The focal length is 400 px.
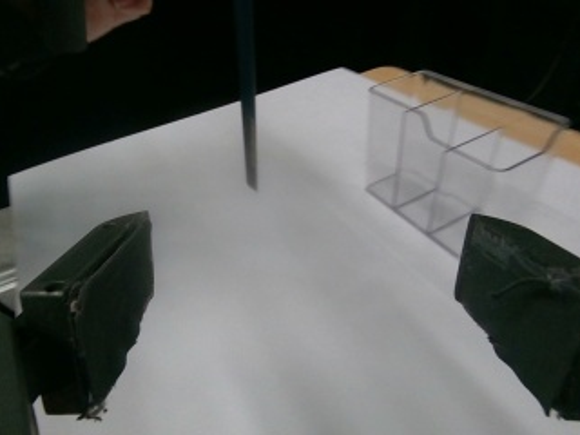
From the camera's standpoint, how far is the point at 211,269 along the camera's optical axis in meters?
0.323

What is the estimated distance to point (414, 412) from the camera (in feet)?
0.740

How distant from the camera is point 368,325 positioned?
27.1cm

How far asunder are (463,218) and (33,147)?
1.362m

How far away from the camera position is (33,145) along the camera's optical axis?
122.5 cm

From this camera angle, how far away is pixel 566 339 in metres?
0.064

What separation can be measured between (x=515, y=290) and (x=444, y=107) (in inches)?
10.95

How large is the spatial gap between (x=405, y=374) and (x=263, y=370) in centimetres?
8.7

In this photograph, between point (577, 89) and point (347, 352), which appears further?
point (577, 89)

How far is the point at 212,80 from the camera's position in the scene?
1.184 metres

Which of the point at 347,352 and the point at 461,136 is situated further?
the point at 461,136

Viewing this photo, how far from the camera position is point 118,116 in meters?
1.208

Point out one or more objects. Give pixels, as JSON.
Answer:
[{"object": "point", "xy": [251, 136]}, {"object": "clear plastic organiser", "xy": [452, 153]}]

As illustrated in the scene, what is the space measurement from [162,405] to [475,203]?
24.2 cm

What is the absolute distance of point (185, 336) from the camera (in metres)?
0.275

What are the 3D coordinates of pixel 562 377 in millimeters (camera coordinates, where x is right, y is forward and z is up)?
(44, 66, -26)

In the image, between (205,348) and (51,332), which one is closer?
(51,332)

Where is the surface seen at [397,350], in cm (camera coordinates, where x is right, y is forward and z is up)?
(6.8, 25.5, -8.5)
